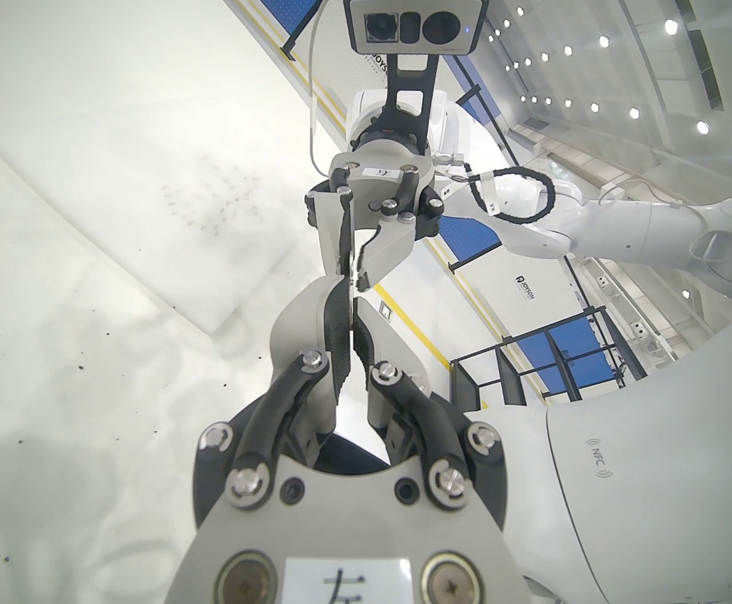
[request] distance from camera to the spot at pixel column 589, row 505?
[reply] Roughly 23.0 cm from the viewpoint.
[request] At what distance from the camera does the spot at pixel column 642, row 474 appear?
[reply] The depth is 21.9 cm.
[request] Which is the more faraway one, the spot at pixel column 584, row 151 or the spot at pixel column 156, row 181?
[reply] the spot at pixel column 584, row 151
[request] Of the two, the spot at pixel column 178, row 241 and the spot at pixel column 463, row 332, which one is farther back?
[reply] The more distant is the spot at pixel column 463, row 332.
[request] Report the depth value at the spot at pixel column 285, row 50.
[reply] Somewhere near 257.7 cm.
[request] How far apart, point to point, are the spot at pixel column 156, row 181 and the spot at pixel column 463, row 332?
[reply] 330.6 cm or so.
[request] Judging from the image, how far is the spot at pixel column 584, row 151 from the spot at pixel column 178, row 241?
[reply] Somewhere around 689.4 cm.
